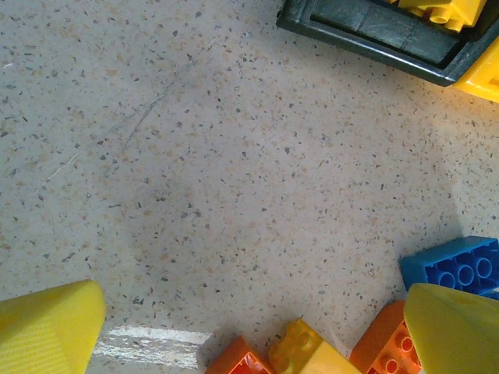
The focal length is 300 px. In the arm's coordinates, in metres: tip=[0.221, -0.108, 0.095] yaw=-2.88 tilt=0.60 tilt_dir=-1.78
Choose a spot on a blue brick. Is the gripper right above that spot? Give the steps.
Blue brick: pixel (456, 269)
Where the gripper would land: (210, 254)
Error right in the image ~ 0.156 m
Error up in the image ~ -0.014 m
Image right, in the arm's axes = (cos(yaw), sin(yaw)) = (cos(-2.88), sin(-2.88)) = (-0.966, -0.259)
Image up, in the arm's axes = (-sin(yaw), cos(yaw)) = (0.259, -0.966)
Move = error right * image right + error up * image up = 0.156 * (-0.966, -0.259) + (-0.014) * (0.259, -0.966) = (-0.154, -0.027) m
New position = tip + move = (0.221, -0.108) + (-0.154, -0.027) = (0.067, -0.135) m
Distance to move = sqrt((-0.154)**2 + (-0.027)**2) = 0.156 m
Lined up (within 0.02 m)? 0.156 >= 0.02, so no
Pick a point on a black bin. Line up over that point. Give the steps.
Black bin: pixel (366, 36)
Where the gripper would land: (210, 254)
Error right in the image ~ 0.082 m
Error up in the image ~ 0.123 m
Image right, in the arm's axes = (cos(yaw), sin(yaw)) = (cos(-2.88), sin(-2.88)) = (-0.966, -0.259)
Image up, in the arm's axes = (-sin(yaw), cos(yaw)) = (0.259, -0.966)
Move = error right * image right + error up * image up = 0.082 * (-0.966, -0.259) + 0.123 * (0.259, -0.966) = (-0.047, -0.140) m
New position = tip + move = (0.221, -0.108) + (-0.047, -0.140) = (0.174, -0.248) m
Distance to move = sqrt((-0.047)**2 + (-0.140)**2) = 0.148 m
Lined up before moving (within 0.02 m)? 0.148 >= 0.02, so no
